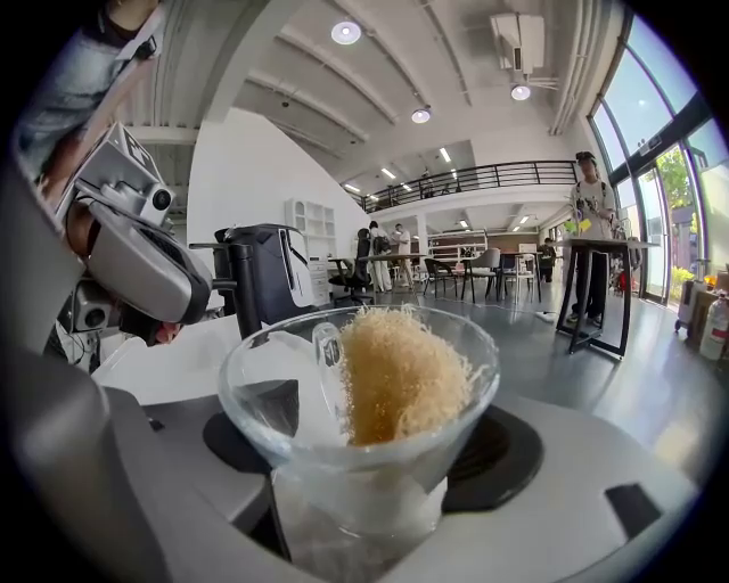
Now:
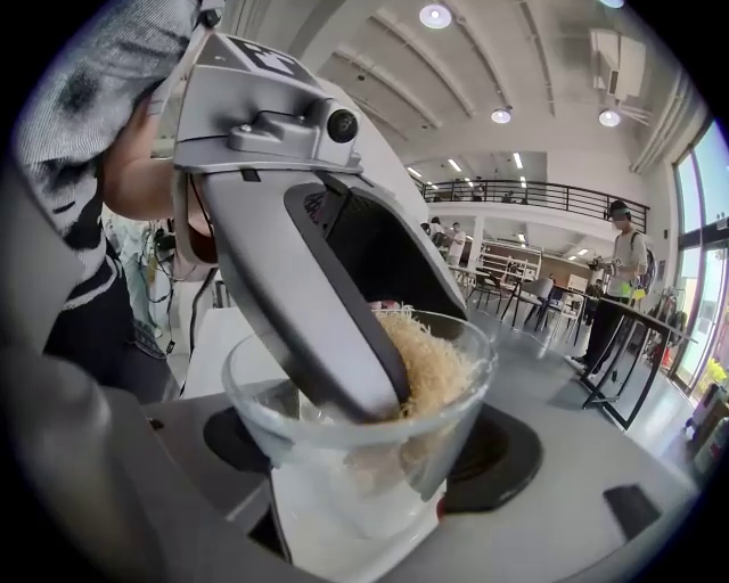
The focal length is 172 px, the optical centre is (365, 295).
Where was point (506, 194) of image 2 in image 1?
[440, 187]
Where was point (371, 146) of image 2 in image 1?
[301, 168]
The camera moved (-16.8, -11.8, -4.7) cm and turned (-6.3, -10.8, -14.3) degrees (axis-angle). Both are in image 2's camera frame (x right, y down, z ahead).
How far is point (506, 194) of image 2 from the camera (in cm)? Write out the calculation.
Match in image 1: (440, 187)
Lens distortion: too large to triangulate
Estimated depth ≈ 411.2 cm
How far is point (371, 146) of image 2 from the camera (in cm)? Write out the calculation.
Match in image 1: (301, 168)
Lens distortion: too large to triangulate
Estimated depth ≈ 268.8 cm
